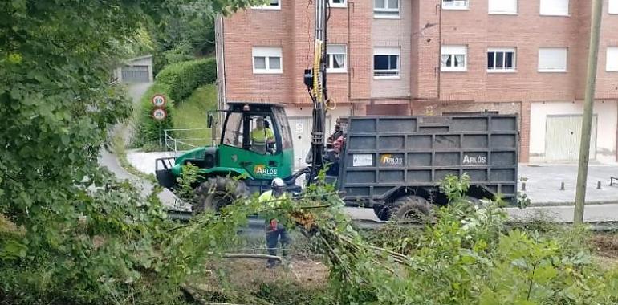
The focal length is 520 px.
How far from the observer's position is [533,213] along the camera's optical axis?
9156 mm

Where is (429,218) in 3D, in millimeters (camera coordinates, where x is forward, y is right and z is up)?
(7484, 1728, -947)

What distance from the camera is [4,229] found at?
534cm

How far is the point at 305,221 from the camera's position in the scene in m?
4.92

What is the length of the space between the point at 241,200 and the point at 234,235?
0.32 meters

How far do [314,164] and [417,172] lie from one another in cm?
195

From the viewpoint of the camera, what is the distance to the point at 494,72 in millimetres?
21188

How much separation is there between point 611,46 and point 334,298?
70.1 ft

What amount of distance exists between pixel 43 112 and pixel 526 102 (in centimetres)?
2132

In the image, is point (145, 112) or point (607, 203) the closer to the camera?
point (607, 203)

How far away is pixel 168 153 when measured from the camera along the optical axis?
71.2ft

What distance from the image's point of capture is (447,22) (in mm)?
20172

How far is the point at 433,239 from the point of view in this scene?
430 cm

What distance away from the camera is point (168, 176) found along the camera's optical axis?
10.7 meters

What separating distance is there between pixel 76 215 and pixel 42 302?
5.55 feet

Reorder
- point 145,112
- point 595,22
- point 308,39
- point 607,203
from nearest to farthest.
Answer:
point 595,22 < point 607,203 < point 308,39 < point 145,112

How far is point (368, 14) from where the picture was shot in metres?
19.6

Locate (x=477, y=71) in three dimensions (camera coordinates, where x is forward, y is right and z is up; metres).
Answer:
(20.56, 6.61, 3.20)

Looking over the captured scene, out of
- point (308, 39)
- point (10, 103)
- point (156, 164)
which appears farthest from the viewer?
point (308, 39)

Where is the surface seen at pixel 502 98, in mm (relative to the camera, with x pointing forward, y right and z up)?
(21375, 7885, 2213)

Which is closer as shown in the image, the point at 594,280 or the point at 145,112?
the point at 594,280

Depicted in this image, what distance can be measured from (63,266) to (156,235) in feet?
2.79
